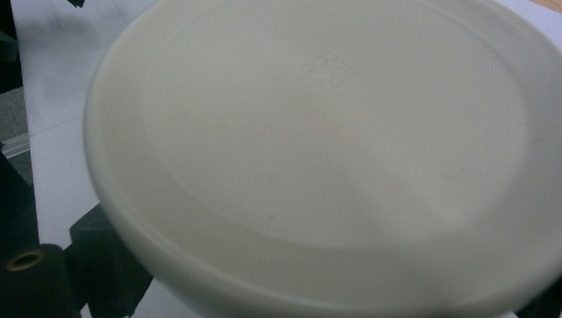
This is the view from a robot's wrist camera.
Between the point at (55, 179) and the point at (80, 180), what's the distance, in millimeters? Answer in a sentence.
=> The actual distance between the point at (55, 179) and the point at (80, 180) is close to 19 mm.
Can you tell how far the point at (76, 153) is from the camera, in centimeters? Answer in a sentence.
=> In this image, the depth of the point at (76, 153) is roughly 21.4 cm.
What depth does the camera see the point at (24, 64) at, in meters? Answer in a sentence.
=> The point at (24, 64) has a depth from the camera of 0.274 m.
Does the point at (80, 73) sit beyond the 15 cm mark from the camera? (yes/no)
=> yes
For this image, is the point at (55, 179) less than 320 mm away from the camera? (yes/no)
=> yes
